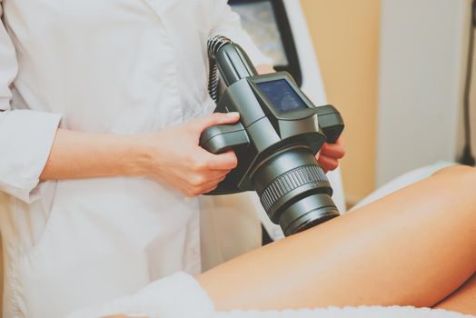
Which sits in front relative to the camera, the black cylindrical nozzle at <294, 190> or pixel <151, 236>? black cylindrical nozzle at <294, 190>
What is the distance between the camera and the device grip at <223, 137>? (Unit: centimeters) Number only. 96.5
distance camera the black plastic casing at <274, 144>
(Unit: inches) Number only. 37.1
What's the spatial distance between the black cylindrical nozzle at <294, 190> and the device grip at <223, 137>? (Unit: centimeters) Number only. 12.4
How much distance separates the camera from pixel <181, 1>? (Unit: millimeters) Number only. 1091
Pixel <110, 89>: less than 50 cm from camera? no
